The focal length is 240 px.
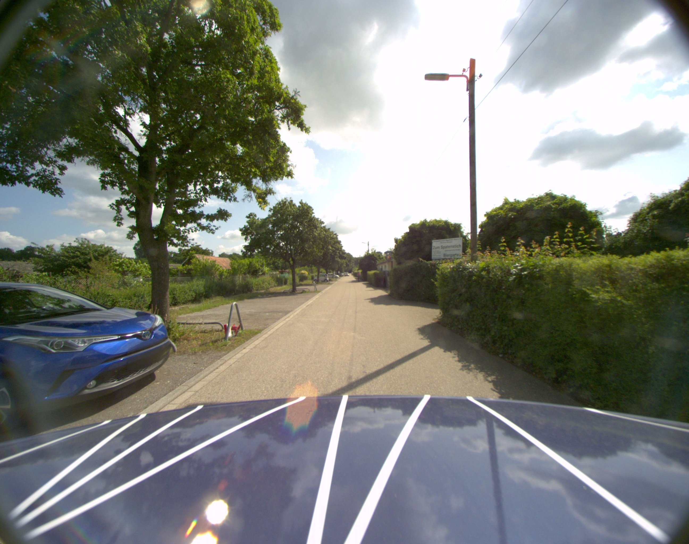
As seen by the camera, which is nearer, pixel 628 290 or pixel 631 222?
pixel 628 290

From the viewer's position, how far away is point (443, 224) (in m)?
13.5

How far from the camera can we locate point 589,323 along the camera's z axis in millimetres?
2734

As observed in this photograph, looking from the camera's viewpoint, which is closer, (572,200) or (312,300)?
(572,200)

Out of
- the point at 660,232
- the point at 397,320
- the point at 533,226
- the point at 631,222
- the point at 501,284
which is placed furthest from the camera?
the point at 631,222

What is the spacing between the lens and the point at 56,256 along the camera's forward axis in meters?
17.8

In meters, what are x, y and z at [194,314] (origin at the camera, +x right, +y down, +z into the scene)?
(-6.38, 1.69, 10.19)

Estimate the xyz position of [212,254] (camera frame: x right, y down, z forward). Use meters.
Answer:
(-14.44, -2.23, 26.23)

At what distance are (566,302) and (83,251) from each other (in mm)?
27926

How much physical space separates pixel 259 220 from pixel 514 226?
1695cm

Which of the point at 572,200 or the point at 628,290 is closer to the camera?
the point at 628,290

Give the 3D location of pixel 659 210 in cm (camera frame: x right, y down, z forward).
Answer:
(1355, -277, 1046)

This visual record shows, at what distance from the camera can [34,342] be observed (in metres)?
2.73

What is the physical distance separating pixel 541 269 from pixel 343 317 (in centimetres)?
640

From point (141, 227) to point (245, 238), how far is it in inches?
550

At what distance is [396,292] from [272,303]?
7108mm

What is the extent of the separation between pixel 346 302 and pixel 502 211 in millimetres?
8799

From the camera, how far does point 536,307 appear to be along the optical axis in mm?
3616

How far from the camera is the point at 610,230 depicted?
1023 centimetres

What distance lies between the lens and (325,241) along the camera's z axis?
65.9 ft

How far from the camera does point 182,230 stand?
5828 mm

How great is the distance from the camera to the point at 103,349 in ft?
9.49

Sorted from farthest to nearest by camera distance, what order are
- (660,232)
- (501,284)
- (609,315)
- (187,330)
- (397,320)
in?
(660,232) → (397,320) → (187,330) → (501,284) → (609,315)
